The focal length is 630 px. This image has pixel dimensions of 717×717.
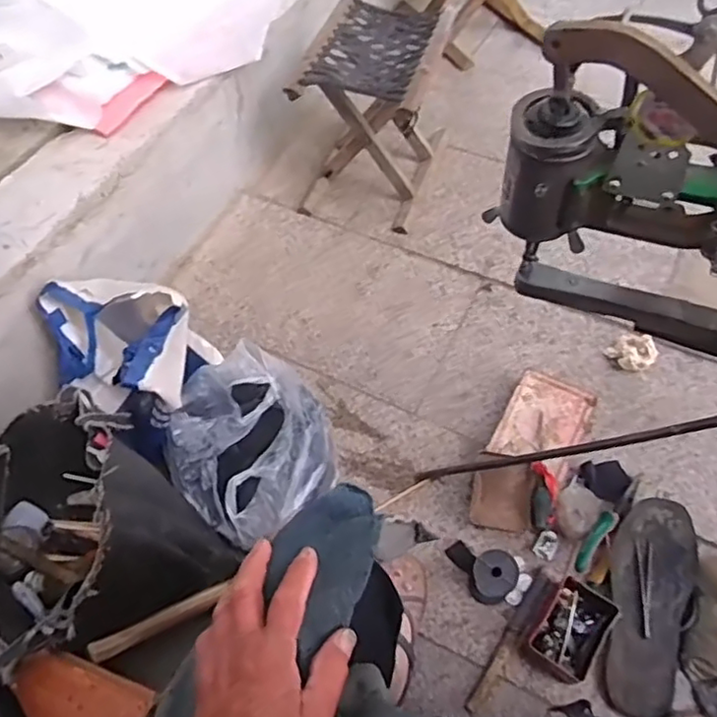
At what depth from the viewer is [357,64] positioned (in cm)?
108.8

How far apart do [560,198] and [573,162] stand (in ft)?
0.10

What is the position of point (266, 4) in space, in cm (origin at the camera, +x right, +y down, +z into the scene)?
(-16.0, -61.8, 111.6)

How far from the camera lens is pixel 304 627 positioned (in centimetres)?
43.5

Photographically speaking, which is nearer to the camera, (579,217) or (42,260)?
(579,217)

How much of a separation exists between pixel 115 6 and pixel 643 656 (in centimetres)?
123.7

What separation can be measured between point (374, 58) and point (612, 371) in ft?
2.20

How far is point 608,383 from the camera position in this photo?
1.01 metres

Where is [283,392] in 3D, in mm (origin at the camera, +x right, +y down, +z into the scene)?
(-105, 48, 880)

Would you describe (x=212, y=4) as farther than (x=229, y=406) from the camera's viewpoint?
Yes

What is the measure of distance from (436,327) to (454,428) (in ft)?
0.65

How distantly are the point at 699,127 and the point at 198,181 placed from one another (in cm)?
96.4

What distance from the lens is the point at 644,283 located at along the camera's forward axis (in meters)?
1.10

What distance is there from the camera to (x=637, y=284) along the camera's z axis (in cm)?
110.9

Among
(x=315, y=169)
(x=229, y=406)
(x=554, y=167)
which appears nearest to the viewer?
(x=554, y=167)

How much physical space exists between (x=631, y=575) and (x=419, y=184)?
80.2cm

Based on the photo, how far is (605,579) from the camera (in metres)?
0.84

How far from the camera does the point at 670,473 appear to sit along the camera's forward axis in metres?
0.93

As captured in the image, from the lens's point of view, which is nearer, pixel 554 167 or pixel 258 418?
pixel 554 167

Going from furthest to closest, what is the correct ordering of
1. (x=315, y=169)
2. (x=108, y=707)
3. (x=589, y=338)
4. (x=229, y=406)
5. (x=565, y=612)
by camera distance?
(x=315, y=169)
(x=589, y=338)
(x=229, y=406)
(x=565, y=612)
(x=108, y=707)

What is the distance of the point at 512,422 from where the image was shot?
956mm

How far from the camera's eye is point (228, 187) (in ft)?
4.16

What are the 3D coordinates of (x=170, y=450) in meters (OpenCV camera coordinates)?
(-0.272, 0.134, 0.918)
